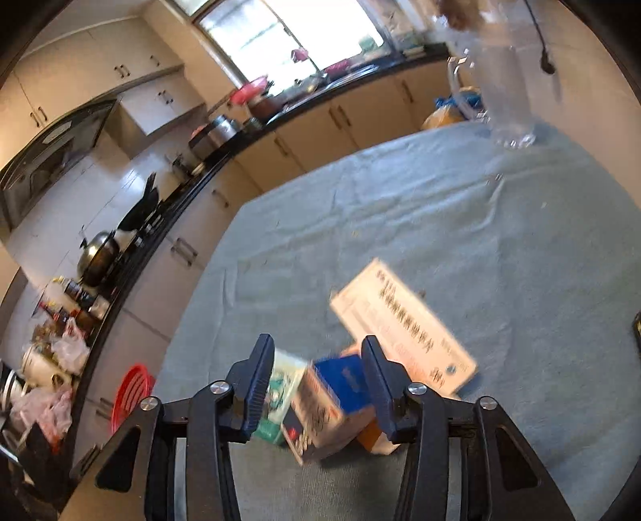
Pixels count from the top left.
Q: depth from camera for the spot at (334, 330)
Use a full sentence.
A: Measured from the camera, the spot at (334, 330) is 22.2 centimeters away.
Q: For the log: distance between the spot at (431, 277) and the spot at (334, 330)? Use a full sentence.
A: The Euclidean distance from the spot at (431, 277) to the spot at (334, 330) measures 10.1 centimeters.
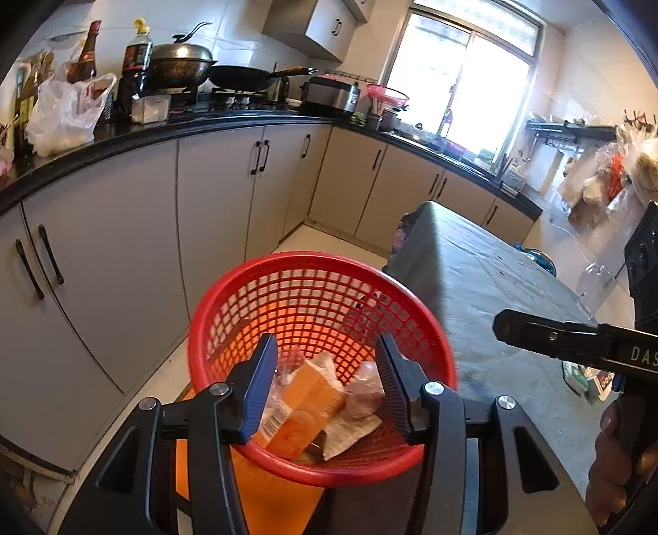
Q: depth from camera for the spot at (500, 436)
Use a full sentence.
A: Measured from the camera, the spot at (500, 436) is 5.0 centimeters away.
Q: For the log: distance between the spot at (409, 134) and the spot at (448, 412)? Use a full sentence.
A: The Euclidean distance from the spot at (409, 134) to the spot at (448, 412) measures 209.9 centimeters.
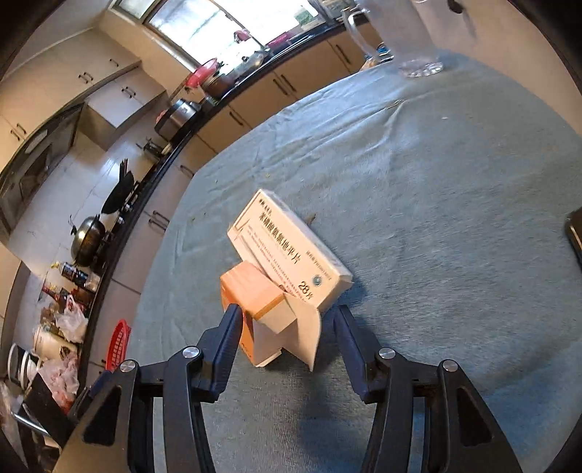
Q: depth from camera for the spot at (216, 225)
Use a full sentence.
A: Measured from the camera, the spot at (216, 225) is 30.7 centimeters away.
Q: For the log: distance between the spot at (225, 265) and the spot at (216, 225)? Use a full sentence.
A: The Euclidean distance from the spot at (225, 265) to the spot at (216, 225) measures 9.0 centimeters.
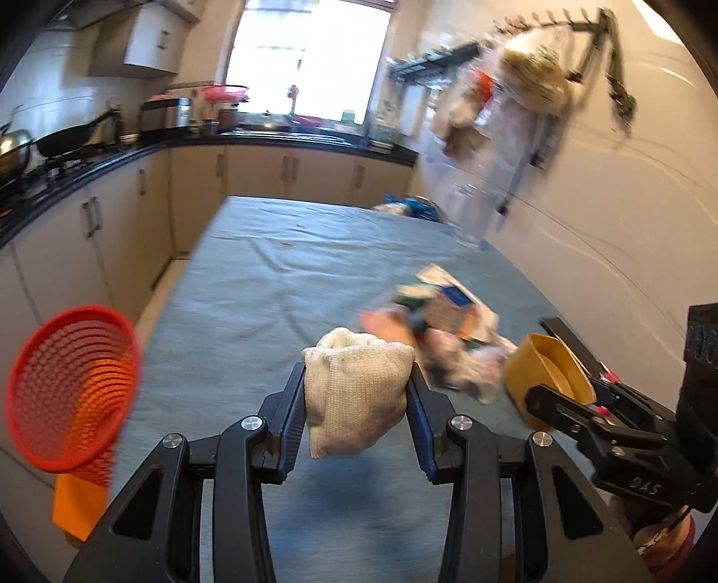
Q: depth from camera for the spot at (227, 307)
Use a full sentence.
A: Measured from the camera, the spot at (227, 307) is 29.2 centimeters away.
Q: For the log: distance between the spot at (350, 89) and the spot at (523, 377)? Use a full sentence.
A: The Euclidean distance from the spot at (350, 89) to the spot at (523, 377) measures 218.5 centimeters.
